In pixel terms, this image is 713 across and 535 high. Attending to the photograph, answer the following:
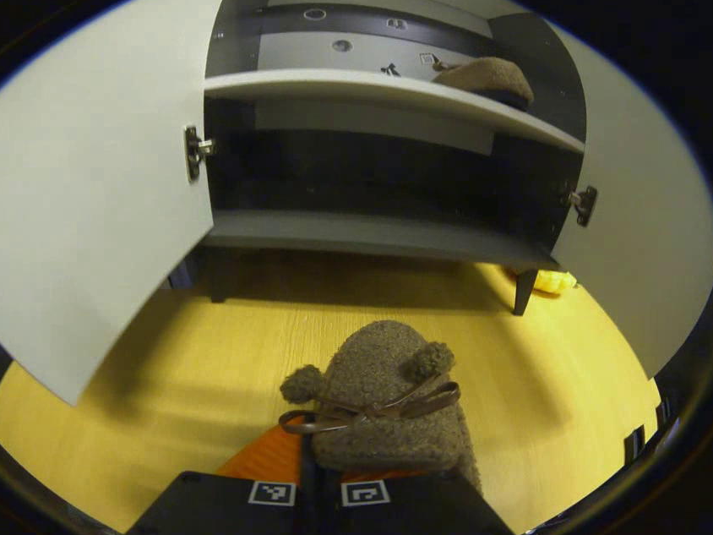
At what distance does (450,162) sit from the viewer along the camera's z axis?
499mm

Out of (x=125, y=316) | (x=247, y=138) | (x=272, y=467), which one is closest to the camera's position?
(x=272, y=467)

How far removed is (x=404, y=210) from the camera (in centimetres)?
38.1

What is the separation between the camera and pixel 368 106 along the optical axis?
433 mm

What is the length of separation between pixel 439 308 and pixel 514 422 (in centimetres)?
21.5

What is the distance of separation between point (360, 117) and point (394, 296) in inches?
15.03

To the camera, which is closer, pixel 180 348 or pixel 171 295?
pixel 180 348

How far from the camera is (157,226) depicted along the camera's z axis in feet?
0.544

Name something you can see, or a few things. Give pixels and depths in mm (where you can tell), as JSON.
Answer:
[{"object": "yellow wood floor", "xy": [186, 359], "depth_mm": 253}, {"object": "fuzzy brown shoe", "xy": [383, 401]}, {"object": "bottom shelf", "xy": [370, 232], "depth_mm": 303}]

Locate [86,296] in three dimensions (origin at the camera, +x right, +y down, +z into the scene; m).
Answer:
(-0.150, 0.015, 0.093)

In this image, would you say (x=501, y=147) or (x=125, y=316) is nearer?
(x=125, y=316)

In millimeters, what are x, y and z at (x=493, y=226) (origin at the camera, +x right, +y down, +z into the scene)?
(215, -74, 379)

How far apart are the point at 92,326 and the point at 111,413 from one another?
190 mm

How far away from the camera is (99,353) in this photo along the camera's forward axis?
0.098 m

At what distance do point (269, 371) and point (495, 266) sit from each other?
48.1 centimetres

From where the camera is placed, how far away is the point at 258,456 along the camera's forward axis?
0.264 ft

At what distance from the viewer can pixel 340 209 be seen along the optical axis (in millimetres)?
359

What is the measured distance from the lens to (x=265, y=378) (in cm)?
25.3
